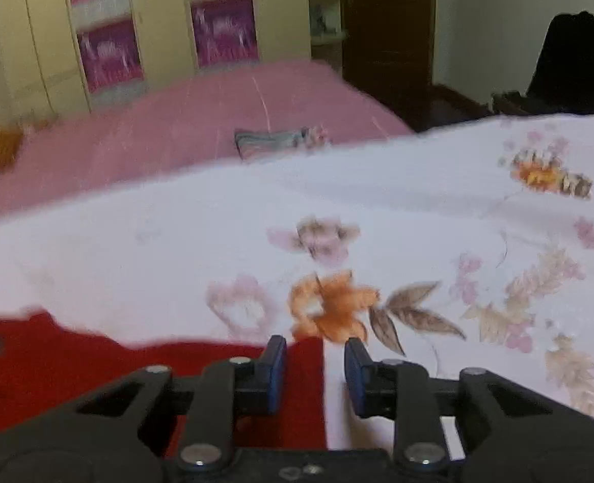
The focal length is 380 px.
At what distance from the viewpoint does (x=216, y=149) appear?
3.160 ft

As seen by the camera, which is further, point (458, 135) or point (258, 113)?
point (258, 113)

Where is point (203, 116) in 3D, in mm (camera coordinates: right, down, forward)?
(-314, -414, 1189)

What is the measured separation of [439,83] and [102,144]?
2945mm

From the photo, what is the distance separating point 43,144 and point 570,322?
1.971m

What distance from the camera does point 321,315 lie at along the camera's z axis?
0.689 feet

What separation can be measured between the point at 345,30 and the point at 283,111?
191.6 centimetres

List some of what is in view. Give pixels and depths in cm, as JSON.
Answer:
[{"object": "pink sheet", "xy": [201, 119], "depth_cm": 116.6}, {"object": "bedspread", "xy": [477, 241], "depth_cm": 24.2}, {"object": "small folded striped cloth", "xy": [273, 142], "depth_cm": 94.6}, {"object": "dark chair", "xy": [574, 63], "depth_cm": 143.1}, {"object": "wardrobe", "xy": [145, 1], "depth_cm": 182.2}]

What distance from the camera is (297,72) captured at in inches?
62.51

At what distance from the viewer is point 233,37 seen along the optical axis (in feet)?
6.920

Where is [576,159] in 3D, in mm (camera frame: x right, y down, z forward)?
(286, -89, 306)

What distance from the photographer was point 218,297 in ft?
0.750

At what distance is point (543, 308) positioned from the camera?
0.191m

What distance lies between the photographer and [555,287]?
0.660 feet

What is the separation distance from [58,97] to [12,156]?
32.38 inches

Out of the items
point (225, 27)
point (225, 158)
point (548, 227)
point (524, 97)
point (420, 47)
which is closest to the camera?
point (548, 227)

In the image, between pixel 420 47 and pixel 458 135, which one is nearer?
pixel 458 135

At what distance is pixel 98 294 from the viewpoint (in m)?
0.237
